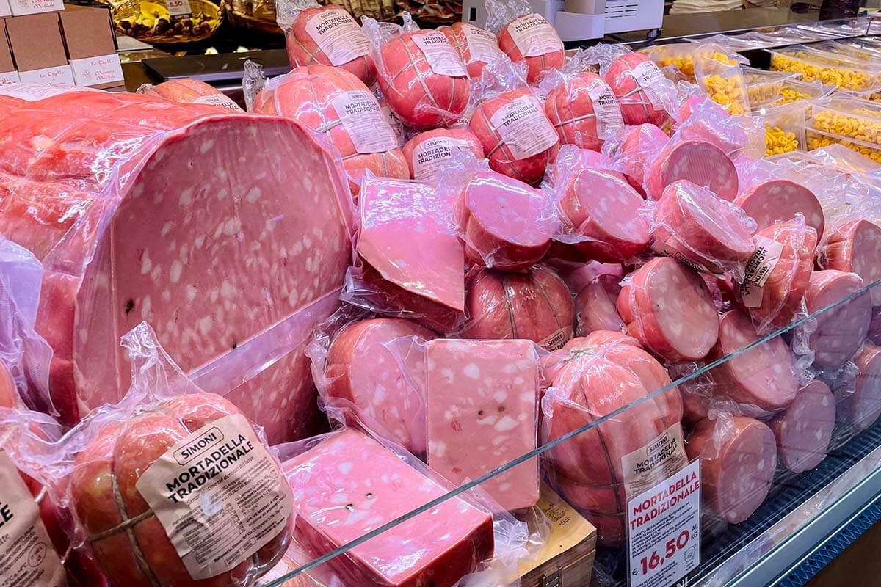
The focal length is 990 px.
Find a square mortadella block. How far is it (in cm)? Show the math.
Location: (484, 414)
Edge pixels: (470, 340), (505, 508)
Size in the image = √((505 − 470)² + (508 − 340)²) = 172 px
Physical size ≈ 13.8 cm
Depth = focal length × physical size / size in the image = 990 × 13.8 / 172 = 79.4 cm
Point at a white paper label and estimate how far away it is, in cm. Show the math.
Location: (216, 495)
Edge pixels: (211, 577), (222, 418)
Size in the image = √((222 − 211)² + (577 − 418)²) = 159 px
Physical size ≈ 9.4 cm
Depth = focal length × physical size / size in the image = 990 × 9.4 / 159 = 58.5 cm
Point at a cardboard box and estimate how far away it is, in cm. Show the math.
Location: (39, 49)
Edge pixels: (21, 17), (58, 84)
Size in the image = √((58 − 21)² + (84 − 17)²) = 77 px
Physical size ≈ 10.0 cm
Depth = focal length × physical size / size in the image = 990 × 10.0 / 77 = 128.6 cm
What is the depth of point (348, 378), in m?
0.82
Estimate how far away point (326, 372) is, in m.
0.84
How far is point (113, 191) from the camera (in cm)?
68.5
